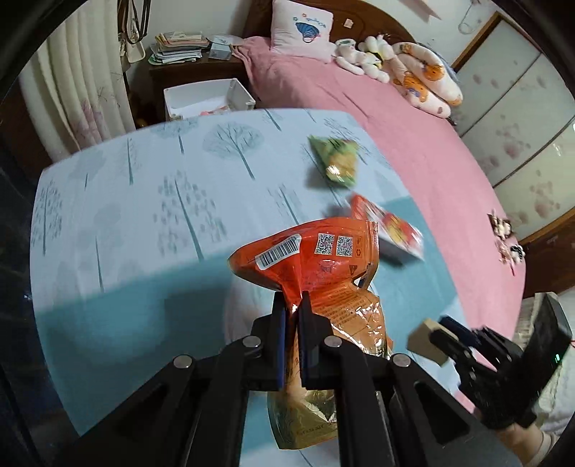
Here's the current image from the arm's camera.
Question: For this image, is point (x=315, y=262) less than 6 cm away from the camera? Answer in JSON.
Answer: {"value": false}

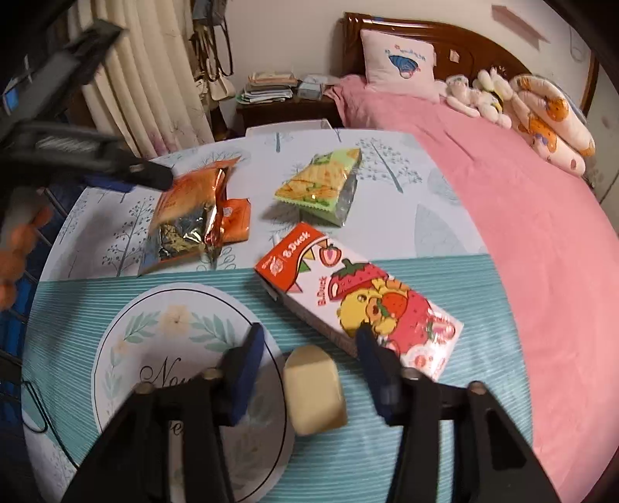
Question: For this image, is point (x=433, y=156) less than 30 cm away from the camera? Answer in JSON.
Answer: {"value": false}

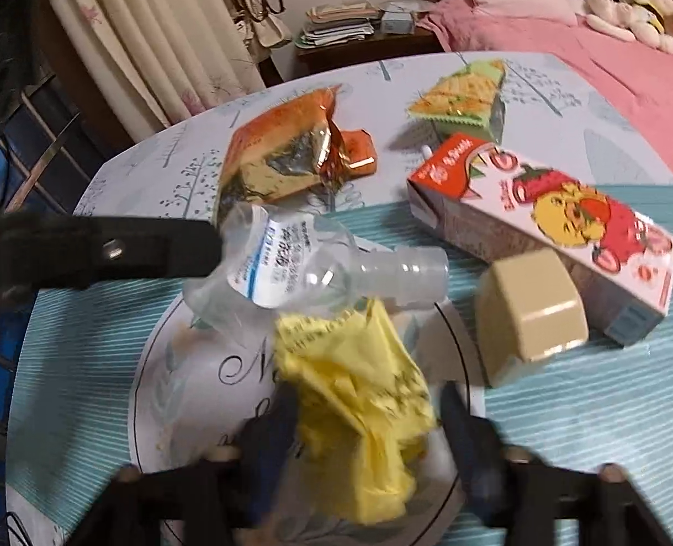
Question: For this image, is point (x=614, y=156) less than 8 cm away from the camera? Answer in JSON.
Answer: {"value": false}

